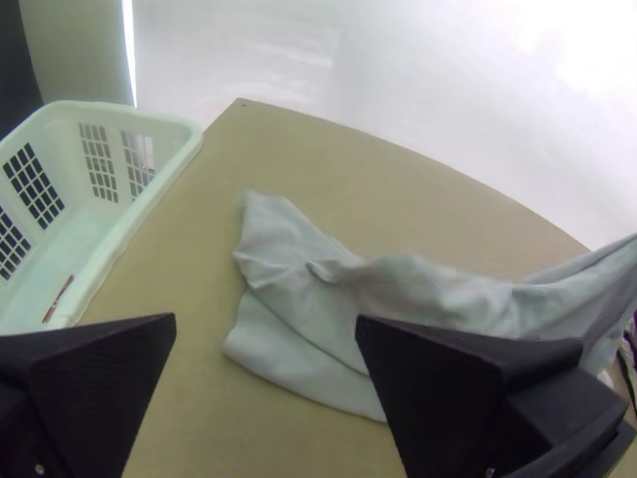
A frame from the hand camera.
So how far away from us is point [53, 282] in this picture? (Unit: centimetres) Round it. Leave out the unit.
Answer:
44
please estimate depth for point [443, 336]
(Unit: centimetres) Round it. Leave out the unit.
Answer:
7
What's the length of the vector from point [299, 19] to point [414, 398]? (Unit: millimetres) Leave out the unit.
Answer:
614
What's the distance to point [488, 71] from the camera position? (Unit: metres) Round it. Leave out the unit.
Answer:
0.46
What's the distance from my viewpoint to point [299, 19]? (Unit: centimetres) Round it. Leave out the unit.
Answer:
47
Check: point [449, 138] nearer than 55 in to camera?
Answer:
yes
